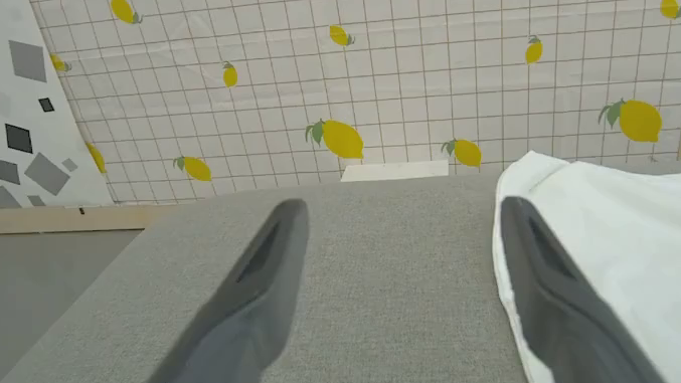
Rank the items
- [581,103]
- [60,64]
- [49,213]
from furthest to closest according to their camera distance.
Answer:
[49,213] > [60,64] > [581,103]

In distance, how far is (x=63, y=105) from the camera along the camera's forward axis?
1.11m

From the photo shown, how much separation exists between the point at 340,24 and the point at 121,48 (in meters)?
0.45

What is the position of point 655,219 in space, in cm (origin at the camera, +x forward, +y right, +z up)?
(34.1, 22.9, -2.1)

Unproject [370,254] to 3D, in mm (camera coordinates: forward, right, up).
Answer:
(394, 24, -50)

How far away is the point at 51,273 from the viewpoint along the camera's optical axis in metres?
1.20

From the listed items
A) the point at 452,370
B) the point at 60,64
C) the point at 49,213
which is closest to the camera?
the point at 452,370

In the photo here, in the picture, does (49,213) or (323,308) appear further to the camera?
(49,213)

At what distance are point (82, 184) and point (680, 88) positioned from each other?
1310 mm

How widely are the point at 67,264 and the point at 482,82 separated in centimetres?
102.6

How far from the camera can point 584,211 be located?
1.152ft

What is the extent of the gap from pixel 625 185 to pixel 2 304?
1245mm

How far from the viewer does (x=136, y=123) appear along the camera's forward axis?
1115mm

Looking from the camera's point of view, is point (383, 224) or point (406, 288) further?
point (383, 224)

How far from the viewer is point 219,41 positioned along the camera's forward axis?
38.81 inches

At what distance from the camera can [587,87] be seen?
2.951 feet

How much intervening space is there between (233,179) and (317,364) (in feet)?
2.88

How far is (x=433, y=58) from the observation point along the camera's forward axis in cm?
92.7

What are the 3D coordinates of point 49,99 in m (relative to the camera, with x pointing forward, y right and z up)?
(1.111, -0.625, 0.201)

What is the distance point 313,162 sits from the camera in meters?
1.09

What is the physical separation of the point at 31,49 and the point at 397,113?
76.5 centimetres

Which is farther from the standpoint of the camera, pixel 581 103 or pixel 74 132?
pixel 74 132

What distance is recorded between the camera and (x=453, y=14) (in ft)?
2.89
